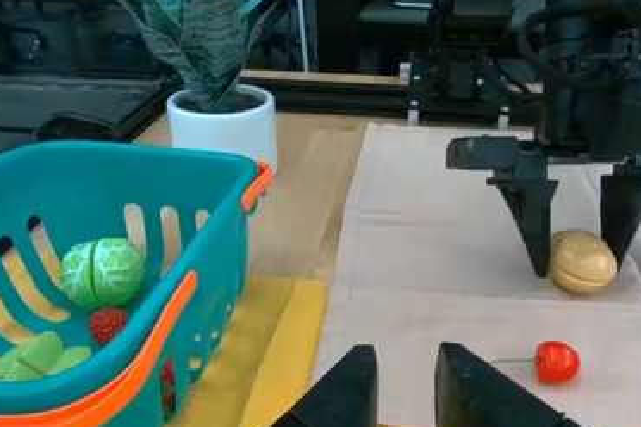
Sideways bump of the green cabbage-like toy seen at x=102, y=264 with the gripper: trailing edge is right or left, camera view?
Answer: Right
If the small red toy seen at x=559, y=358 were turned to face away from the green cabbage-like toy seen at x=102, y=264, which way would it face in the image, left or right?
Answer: Right
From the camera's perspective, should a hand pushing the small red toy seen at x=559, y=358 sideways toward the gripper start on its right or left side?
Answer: Right
